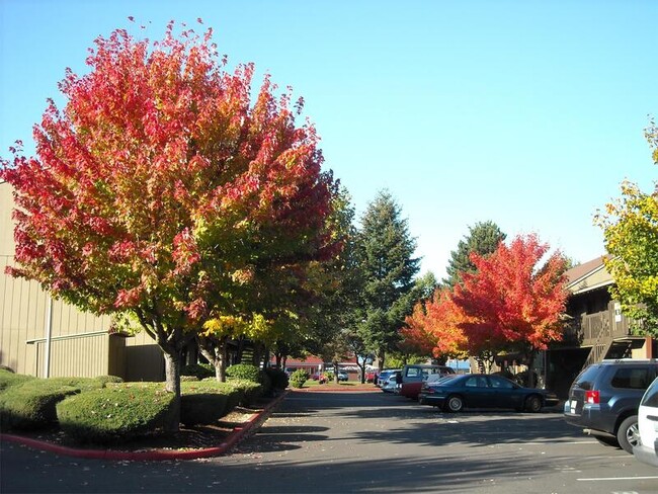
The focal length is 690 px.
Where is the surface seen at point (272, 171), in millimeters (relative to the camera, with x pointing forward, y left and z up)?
(12680, 1029, 1381)

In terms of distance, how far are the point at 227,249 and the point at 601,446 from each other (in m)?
8.82

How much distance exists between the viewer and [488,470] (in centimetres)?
1140

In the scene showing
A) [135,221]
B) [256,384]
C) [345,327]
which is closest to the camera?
[135,221]

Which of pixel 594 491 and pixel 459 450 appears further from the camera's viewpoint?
pixel 459 450

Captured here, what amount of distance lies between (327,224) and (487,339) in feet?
35.9

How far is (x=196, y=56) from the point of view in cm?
1339

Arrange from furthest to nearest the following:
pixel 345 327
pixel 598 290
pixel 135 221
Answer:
pixel 345 327 → pixel 598 290 → pixel 135 221

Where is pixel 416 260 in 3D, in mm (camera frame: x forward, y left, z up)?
(67812, -8576, -1338)

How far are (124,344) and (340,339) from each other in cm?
4338

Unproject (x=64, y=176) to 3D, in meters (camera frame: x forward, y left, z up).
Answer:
(12.31, 4.71, 1.25)

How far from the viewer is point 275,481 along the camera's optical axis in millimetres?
10070

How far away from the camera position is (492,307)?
30.6m

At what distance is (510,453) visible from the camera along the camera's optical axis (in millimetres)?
13539

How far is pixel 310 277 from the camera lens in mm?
21172

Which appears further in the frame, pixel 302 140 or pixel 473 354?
pixel 473 354

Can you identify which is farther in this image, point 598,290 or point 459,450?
point 598,290

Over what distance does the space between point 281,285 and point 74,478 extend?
19.1 feet

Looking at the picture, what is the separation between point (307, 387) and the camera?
59031 millimetres

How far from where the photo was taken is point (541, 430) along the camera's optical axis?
709 inches

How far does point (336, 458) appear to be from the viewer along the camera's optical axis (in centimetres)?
1253

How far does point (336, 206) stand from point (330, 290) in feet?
12.5

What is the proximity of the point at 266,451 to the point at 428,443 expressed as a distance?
12.4 feet
